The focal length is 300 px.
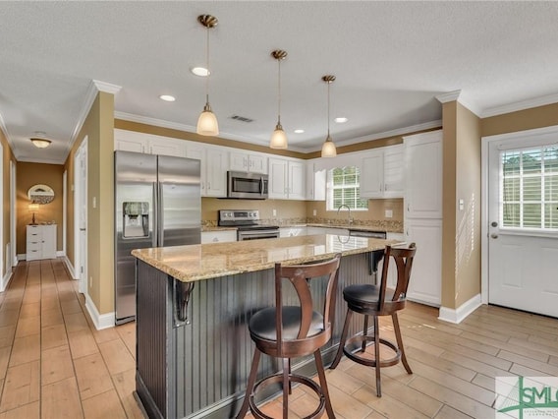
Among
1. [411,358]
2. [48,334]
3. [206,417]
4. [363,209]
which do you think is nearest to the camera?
[206,417]

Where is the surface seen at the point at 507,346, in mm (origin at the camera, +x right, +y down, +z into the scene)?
(2041, 1225, 2630)

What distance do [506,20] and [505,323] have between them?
2911 millimetres

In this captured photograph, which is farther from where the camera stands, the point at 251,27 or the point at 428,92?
the point at 428,92

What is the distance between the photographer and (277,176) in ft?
18.2

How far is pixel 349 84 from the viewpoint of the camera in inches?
118

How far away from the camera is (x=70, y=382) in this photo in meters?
2.12

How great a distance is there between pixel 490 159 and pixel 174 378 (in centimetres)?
414

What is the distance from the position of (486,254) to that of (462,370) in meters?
2.05

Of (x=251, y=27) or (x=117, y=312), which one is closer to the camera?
(x=251, y=27)

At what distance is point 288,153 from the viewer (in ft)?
20.0

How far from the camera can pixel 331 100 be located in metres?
3.47

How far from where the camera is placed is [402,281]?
2034mm

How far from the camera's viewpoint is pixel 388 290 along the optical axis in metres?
2.22

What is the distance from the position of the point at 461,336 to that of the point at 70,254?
6.90 metres

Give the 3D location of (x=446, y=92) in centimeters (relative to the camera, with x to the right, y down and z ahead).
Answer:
(181, -126, 319)

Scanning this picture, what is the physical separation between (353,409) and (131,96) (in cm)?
363

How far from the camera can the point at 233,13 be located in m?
1.90

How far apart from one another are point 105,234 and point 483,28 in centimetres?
366

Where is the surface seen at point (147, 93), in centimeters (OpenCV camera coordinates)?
(-144, -127, 327)

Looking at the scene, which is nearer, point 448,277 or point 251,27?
point 251,27

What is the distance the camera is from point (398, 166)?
431 centimetres

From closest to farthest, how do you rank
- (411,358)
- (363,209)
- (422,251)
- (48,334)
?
1. (411,358)
2. (48,334)
3. (422,251)
4. (363,209)
